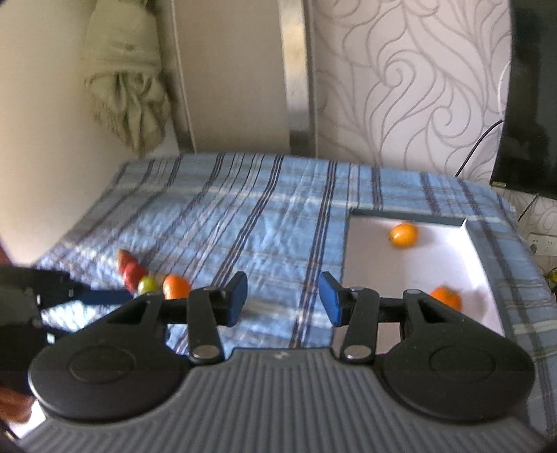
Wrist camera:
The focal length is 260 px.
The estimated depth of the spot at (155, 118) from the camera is 59.2cm.
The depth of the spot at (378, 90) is 51.4cm.
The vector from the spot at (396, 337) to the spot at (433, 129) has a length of 51.6cm.
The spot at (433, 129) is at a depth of 51.8cm.
